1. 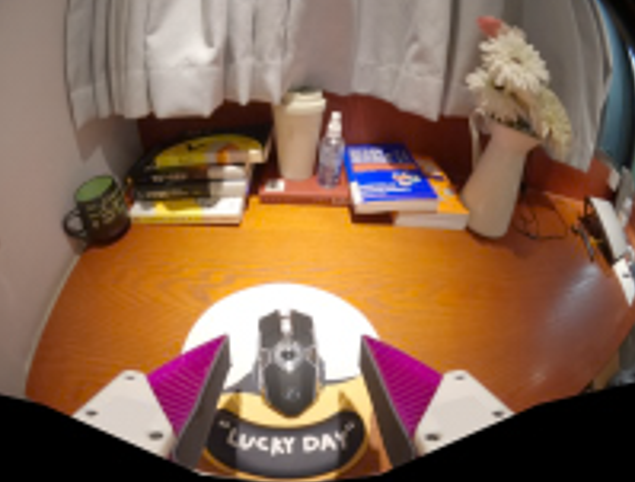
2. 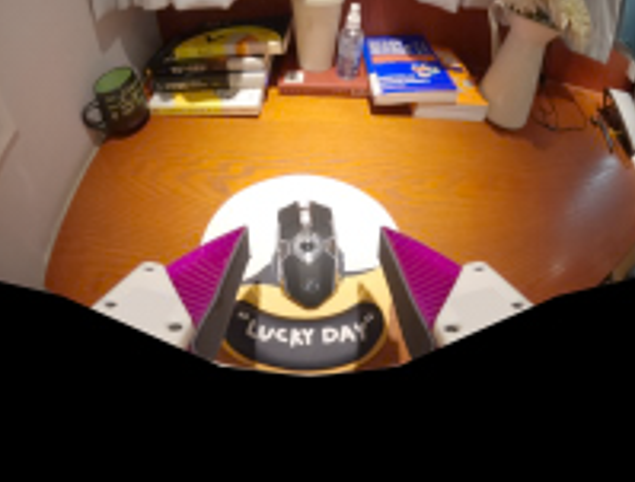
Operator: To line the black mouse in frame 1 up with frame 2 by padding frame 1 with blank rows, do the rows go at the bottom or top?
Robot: Bottom.
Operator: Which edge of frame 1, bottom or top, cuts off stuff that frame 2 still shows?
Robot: Bottom.
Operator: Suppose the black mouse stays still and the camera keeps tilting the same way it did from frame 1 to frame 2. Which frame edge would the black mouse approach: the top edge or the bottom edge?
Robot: The top edge.
